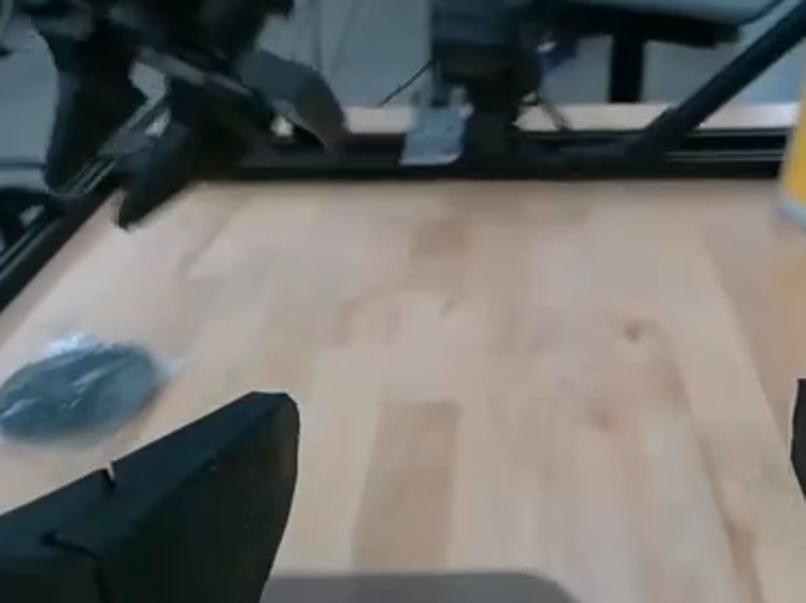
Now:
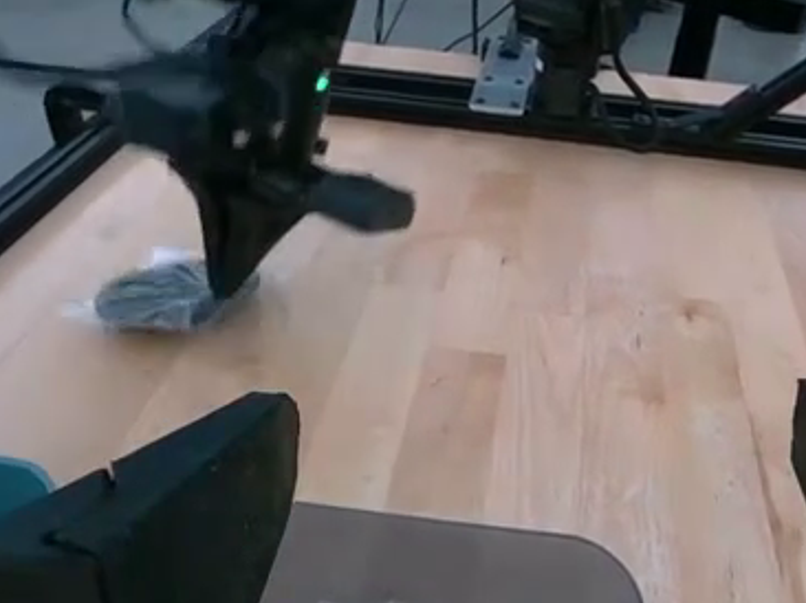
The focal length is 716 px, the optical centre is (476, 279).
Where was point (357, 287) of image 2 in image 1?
[308, 352]
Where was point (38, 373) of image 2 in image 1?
out of view
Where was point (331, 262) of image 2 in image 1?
[281, 330]
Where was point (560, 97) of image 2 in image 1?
[490, 140]
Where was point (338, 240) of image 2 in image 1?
[287, 308]
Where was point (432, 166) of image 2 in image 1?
[372, 223]
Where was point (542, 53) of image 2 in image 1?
[470, 99]
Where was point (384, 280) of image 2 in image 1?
[333, 342]
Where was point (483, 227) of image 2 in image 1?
[426, 276]
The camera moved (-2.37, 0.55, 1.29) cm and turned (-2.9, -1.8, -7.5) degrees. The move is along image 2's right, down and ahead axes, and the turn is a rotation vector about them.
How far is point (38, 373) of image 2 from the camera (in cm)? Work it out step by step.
Match in image 1: out of view, so can't triangulate
Depth by eye ~ 39.5 cm
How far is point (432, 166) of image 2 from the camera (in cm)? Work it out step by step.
Match in image 1: (372, 223)
Lens distortion: small
With the camera's turn undone = (372, 223) rotated by (2.9, 1.8, 7.5) degrees = (405, 175)
Parallax in x = 405 - 432 = -27 px
Pixels from centre = 405 - 476 = -71 px
Depth = (focal length * move right - pixels from centre * move ahead) / parallax = (716 * (-2.37) - (-71) * 1.29) / (-27) = (-1696.92 - (-91.59)) / (-27) = -1605.33 / (-27) = 59.5 cm
